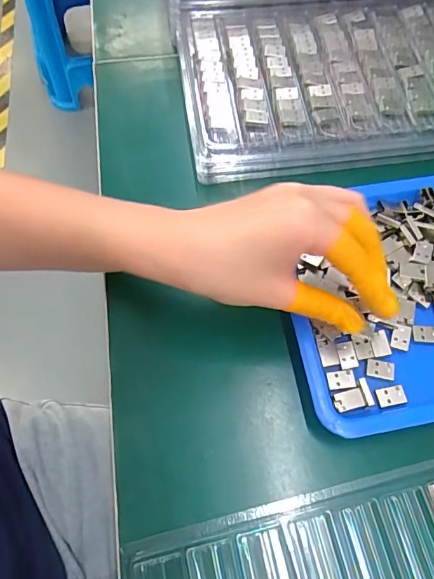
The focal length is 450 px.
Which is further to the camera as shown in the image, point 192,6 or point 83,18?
point 83,18

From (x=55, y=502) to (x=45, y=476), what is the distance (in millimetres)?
24

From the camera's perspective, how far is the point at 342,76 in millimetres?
380

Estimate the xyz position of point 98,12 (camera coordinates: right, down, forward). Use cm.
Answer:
(-19.1, -44.9, 76.8)

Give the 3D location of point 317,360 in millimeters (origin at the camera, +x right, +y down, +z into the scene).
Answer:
(61, 43, 265)

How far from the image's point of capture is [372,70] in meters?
0.382

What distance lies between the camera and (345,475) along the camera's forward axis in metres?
0.265

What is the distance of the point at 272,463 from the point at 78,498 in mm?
231

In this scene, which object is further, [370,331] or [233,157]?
[233,157]

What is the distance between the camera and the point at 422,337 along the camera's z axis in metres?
0.294

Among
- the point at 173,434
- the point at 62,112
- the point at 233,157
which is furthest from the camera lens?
the point at 62,112

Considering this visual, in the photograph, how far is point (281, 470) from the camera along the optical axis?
0.268 meters

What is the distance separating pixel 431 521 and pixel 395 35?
39.5cm

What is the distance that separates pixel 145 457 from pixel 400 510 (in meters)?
0.156

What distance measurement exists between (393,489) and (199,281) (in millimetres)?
167

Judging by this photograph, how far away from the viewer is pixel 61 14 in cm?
165.3

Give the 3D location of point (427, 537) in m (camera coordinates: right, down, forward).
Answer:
(0.120, 0.141, 0.242)

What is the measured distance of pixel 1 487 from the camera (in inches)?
14.38

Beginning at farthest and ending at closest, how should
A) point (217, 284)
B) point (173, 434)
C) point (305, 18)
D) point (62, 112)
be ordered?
point (62, 112), point (305, 18), point (173, 434), point (217, 284)

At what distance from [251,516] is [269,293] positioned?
0.130 metres

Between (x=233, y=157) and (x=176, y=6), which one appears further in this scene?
(x=176, y=6)

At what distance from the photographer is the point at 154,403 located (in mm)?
300

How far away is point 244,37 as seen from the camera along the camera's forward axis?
39.5 cm
